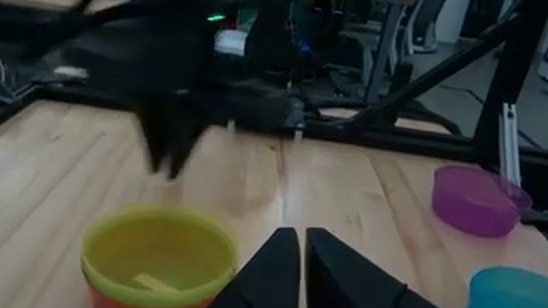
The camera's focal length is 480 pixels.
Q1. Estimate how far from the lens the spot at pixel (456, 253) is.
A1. Close to 532 millimeters.

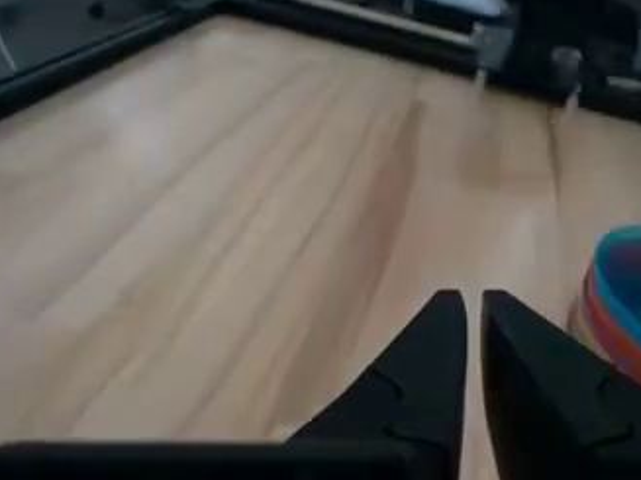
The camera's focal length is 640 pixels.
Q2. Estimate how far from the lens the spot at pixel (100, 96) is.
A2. Close to 501 millimeters.

